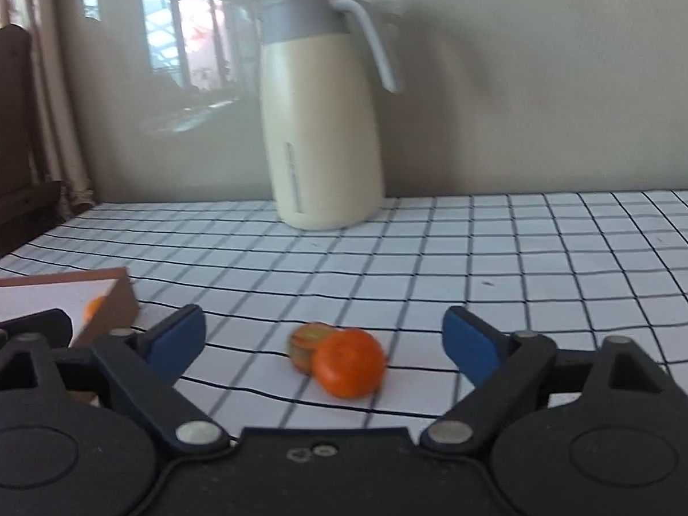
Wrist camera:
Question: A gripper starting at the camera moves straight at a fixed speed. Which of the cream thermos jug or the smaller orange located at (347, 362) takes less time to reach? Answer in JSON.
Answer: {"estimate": "the smaller orange"}

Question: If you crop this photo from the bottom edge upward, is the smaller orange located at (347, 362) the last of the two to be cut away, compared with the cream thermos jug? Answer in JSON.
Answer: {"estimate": "no"}

